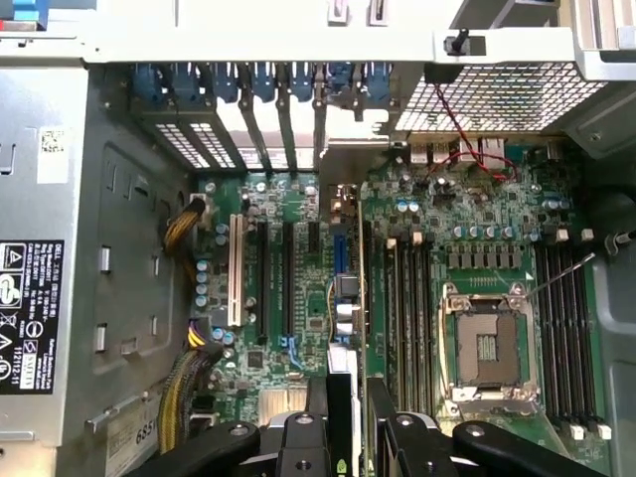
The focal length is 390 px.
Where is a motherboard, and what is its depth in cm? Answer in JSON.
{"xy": [458, 238], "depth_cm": 31.9}
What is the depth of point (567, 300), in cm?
30.7
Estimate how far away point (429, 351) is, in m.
0.305
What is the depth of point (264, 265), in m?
0.312
